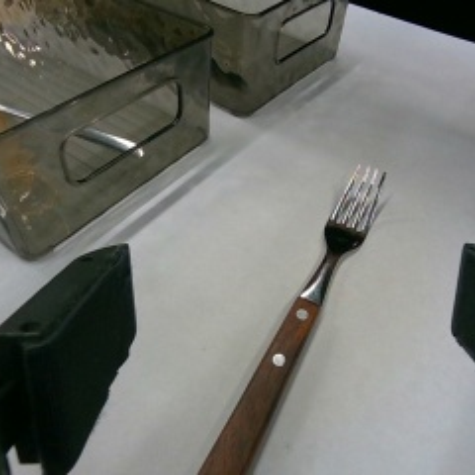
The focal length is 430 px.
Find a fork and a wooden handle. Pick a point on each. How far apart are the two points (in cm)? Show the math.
Fork: at (262, 386), depth ≈ 18.1 cm
Wooden handle: at (254, 424), depth ≈ 17.1 cm
Gap in the image plane ≈ 1.2 cm
Depth gap = 18.1 - 17.1 = 1.0 cm
Total distance = √(gap in the image plane² + depth gap²) = √(1.2² + 1.0²) = 1.6 cm
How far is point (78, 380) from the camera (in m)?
0.072
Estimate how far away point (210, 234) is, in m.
0.248
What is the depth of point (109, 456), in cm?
16.7
